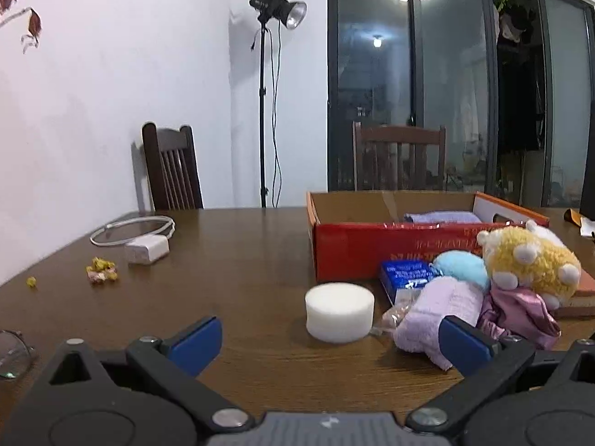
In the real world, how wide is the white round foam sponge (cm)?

5.7

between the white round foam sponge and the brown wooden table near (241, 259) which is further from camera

brown wooden table

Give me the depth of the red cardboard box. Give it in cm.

38.3

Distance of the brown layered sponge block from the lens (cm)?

28.6

